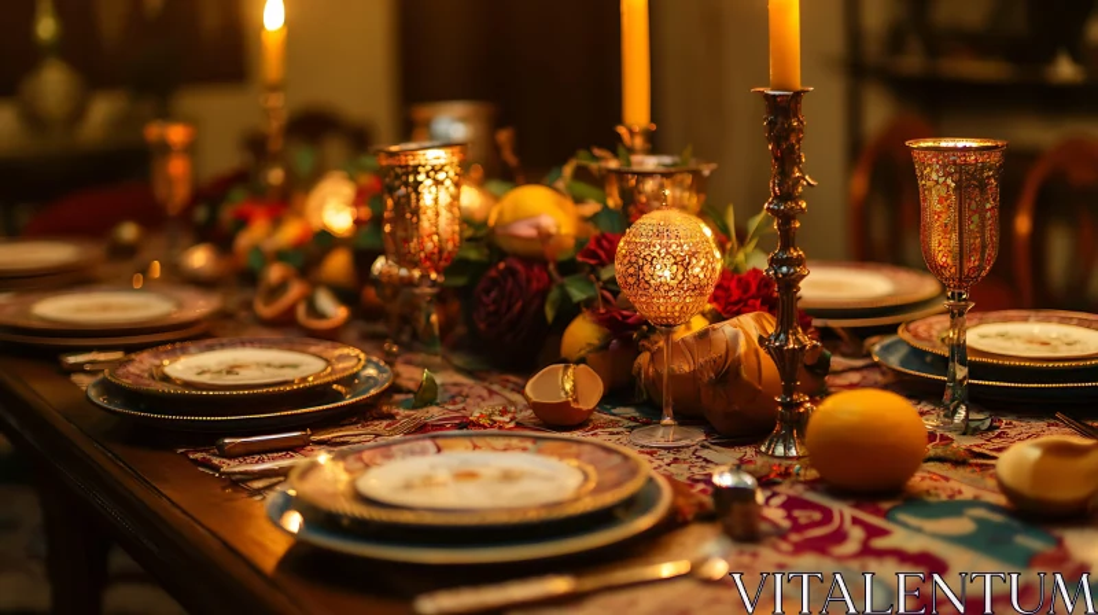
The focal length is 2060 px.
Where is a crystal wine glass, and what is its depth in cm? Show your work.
Position in the image: (960, 246)
Edges: (957, 430), (960, 139)
Span in the image = √((960 − 957)² + (430 − 139)²) = 291 px
True span ≈ 23.5 cm
Distance = focal length × true span ÷ span in the image = 2060 × 23.5 ÷ 291 = 166.4 cm
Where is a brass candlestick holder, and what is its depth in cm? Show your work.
Position in the image: (787, 267)
Edges: (784, 94), (789, 456)
Span in the image = √((789 − 784)² + (456 − 94)²) = 362 px
True span ≈ 29.1 cm
Distance = focal length × true span ÷ span in the image = 2060 × 29.1 ÷ 362 = 165.6 cm
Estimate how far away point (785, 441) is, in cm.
166.6
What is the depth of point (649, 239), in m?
1.701
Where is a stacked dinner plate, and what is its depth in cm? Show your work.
Position in the image: (471, 497)
Edges: (268, 505), (669, 492)
Span in the image = √((669 − 268)² + (505 − 492)²) = 401 px
True span ≈ 28.2 cm
Distance = focal length × true span ÷ span in the image = 2060 × 28.2 ÷ 401 = 144.9 cm
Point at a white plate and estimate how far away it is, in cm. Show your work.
Position in the image: (472, 481)
Edges: (354, 483), (585, 478)
Span in the image = √((585 − 354)² + (483 − 478)²) = 231 px
True span ≈ 16.5 cm
Distance = focal length × true span ÷ span in the image = 2060 × 16.5 ÷ 231 = 147.1 cm
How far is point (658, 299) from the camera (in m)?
1.703
